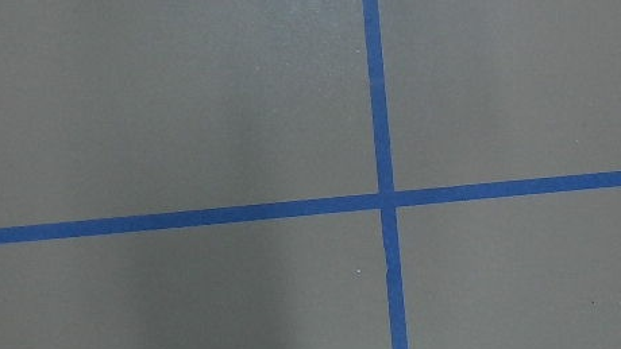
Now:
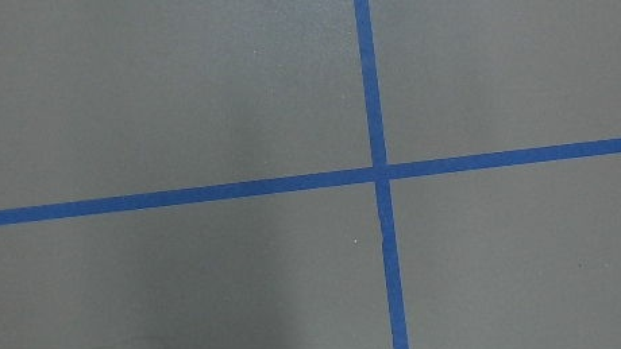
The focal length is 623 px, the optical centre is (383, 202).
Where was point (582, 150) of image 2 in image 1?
[599, 181]
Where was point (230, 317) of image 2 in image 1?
[225, 347]
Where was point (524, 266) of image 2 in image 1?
[534, 301]
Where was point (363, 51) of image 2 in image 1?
[372, 71]
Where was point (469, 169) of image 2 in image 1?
[479, 198]
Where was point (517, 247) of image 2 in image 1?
[528, 281]
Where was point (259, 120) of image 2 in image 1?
[261, 141]
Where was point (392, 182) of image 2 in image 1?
[398, 210]
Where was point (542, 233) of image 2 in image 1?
[554, 268]
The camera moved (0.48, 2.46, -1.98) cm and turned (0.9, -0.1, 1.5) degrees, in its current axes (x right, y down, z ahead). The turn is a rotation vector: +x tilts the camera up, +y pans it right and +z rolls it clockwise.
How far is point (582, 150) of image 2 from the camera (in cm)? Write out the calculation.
Match in image 1: (599, 181)
Lens distortion: small
Without the rotation = (599, 181) rotated by (-0.9, 0.1, -1.5) degrees = (600, 185)
Parallax in y = 185 - 150 = 35 px
Pixels from centre = 185 - 202 = -17 px
Depth = (focal length · move down - pixels from centre · move ahead) / parallax = (623 · 2.46 - (-17) · (-1.98)) / 35 = (1532.58 - 33.66) / 35 = 1498.92 / 35 = 42.8 cm
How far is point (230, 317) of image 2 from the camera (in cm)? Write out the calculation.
Match in image 1: (225, 347)
Lens distortion: small
Without the rotation = (225, 347) rotated by (-0.9, 0.1, -1.5) degrees = (230, 361)
Parallax in y = 361 - 317 = 44 px
Pixels from centre = 361 - 202 = 159 px
Depth = (focal length · move down - pixels from centre · move ahead) / parallax = (623 · 2.46 - 159 · (-1.98)) / 44 = (1532.58 - (-314.82)) / 44 = 1847.4 / 44 = 42.0 cm
